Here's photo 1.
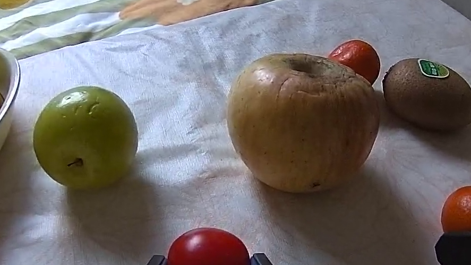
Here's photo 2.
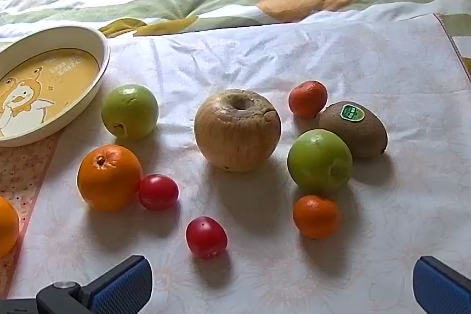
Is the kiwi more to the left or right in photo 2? right
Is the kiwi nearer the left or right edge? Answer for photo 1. right
